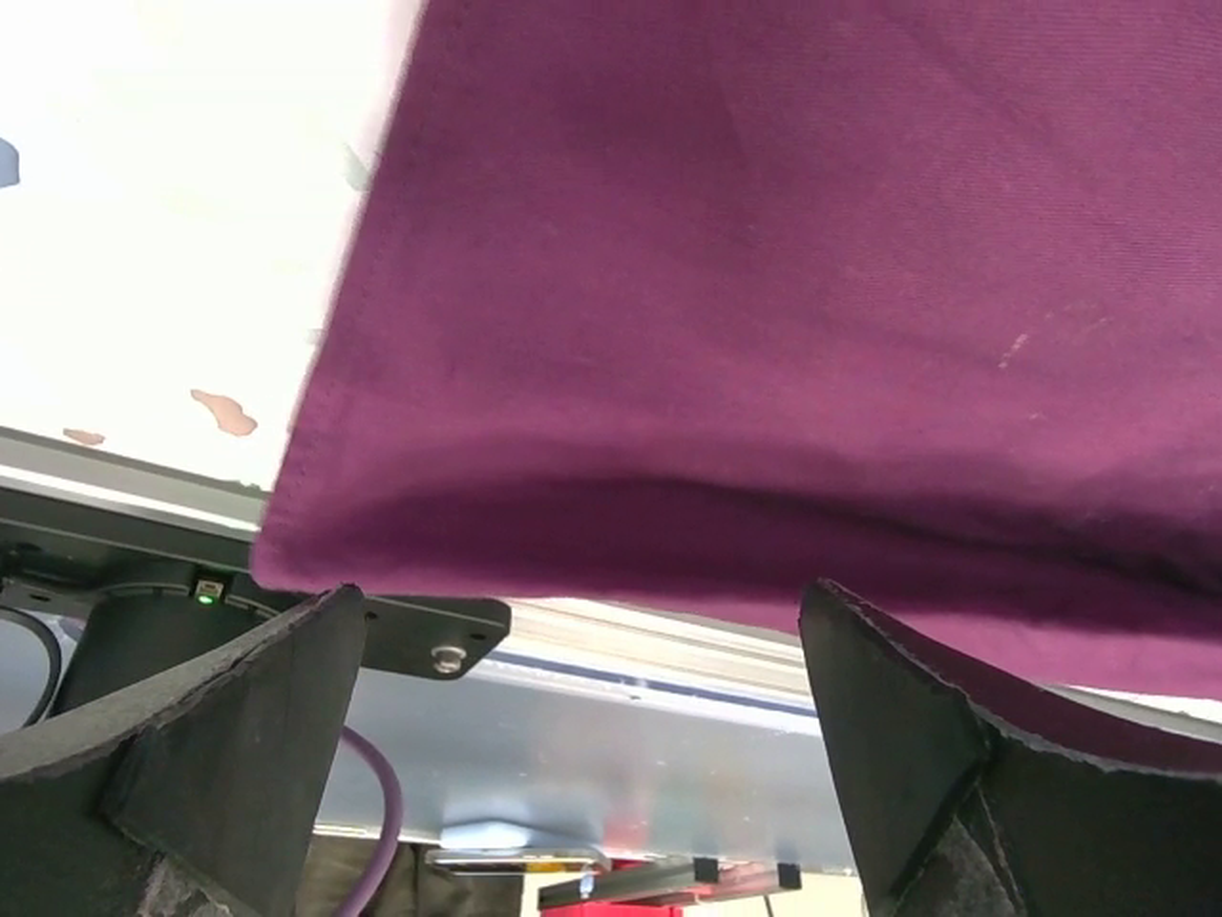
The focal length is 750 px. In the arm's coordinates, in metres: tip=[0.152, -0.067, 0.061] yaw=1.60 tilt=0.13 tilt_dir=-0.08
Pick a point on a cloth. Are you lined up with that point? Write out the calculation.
Cloth: at (736, 300)
Where the gripper would land: (590, 404)
Gap right in the picture ≈ 0.031 m
Gap up in the picture ≈ 0.029 m
Picture right, in the arm's axes = (cos(yaw), sin(yaw)) = (cos(1.60), sin(1.60)) = (-0.029, 1.000)
Picture up, in the arm's axes = (-sin(yaw), cos(yaw)) = (-1.000, -0.029)
Move = gap right × picture right + gap up × picture up = 0.031 × (-0.029, 1.000) + 0.029 × (-1.000, -0.029) = (-0.030, 0.030) m
Target = tip + move = (0.152, -0.067) + (-0.030, 0.030) = (0.122, -0.037) m
Length of the move = √((-0.030)² + 0.030²) = 0.042 m
Lined up (within 0.02 m)? 0.042 ≥ 0.02, so no
